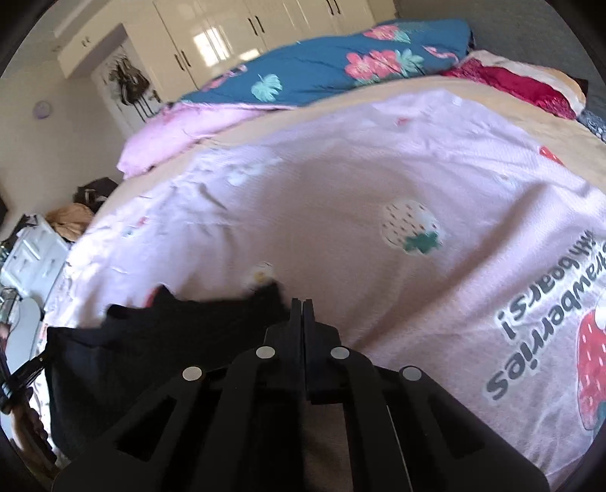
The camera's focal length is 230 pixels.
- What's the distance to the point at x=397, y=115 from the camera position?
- 355 mm.
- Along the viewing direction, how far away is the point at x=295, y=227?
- 238 mm.
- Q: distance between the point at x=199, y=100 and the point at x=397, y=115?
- 845 mm.
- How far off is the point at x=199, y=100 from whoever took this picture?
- 784 mm.
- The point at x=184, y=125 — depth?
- 797 mm.
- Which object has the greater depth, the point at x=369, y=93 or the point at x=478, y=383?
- The point at x=369, y=93.
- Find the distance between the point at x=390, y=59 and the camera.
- 555 mm.
